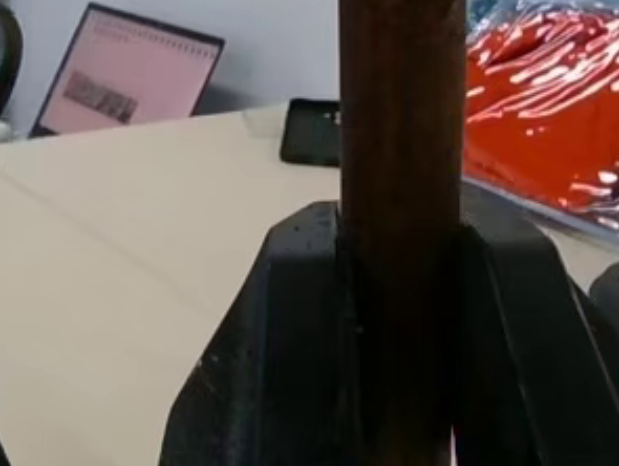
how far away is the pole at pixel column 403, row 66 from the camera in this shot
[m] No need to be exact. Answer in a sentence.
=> The pole at pixel column 403, row 66 is at a depth of 0.07 metres.
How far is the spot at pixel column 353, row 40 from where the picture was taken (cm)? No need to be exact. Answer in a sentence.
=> The distance from the camera to the spot at pixel column 353, row 40 is 8 centimetres.
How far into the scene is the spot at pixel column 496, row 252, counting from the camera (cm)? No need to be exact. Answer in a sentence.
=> Along the camera's viewing axis, the spot at pixel column 496, row 252 is 8 centimetres out.
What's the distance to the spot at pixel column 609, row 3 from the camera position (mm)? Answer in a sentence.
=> The camera sees the spot at pixel column 609, row 3 at a depth of 643 millimetres.
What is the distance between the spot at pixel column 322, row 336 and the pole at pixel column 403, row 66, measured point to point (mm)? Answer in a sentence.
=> Between the spot at pixel column 322, row 336 and the pole at pixel column 403, row 66, the distance is 25 millimetres.
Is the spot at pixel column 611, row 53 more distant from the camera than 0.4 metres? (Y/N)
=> Y
